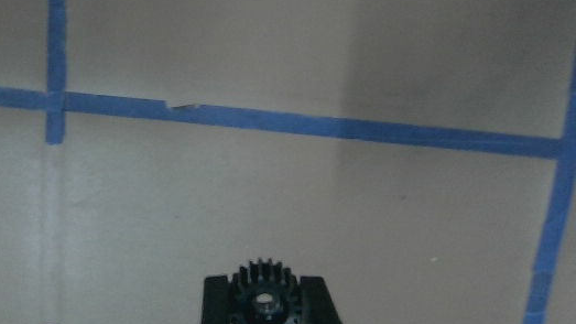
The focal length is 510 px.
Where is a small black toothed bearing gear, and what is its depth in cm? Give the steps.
Position in the image: (265, 309)
Opposite edges: (230, 299), (299, 299)
Size in the image = 299 - 230 = 69 px
True size ≈ 2.0 cm
Distance = focal length × true size / size in the image = 510 × 2.0 / 69 = 14.8 cm
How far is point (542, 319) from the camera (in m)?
0.254
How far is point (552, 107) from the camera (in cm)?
23.5
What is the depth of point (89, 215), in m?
0.262
